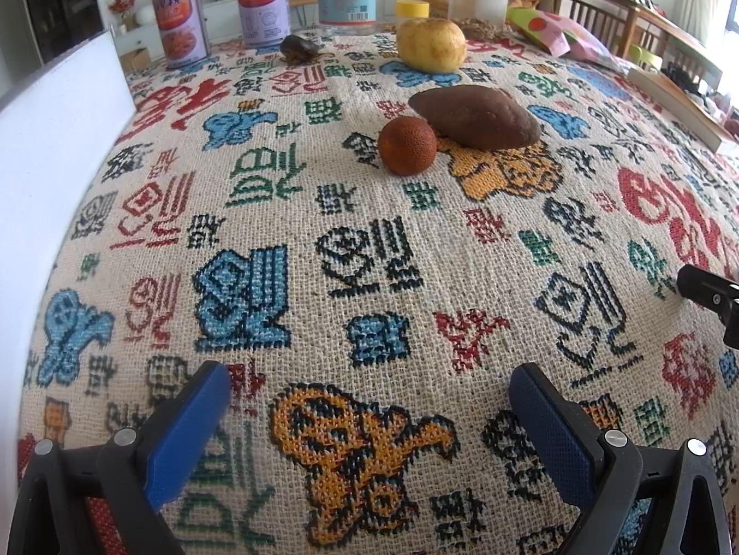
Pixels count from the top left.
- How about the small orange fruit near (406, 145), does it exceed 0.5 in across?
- Yes.
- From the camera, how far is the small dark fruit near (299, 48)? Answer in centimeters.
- ~27.9 cm.
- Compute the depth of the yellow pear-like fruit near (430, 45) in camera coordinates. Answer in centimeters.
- ~24.2 cm.
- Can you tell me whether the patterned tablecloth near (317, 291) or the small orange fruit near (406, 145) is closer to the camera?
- The patterned tablecloth.
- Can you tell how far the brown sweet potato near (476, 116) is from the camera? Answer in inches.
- ~6.8 in.
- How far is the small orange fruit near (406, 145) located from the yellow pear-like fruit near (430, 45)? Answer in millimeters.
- ~159 mm.
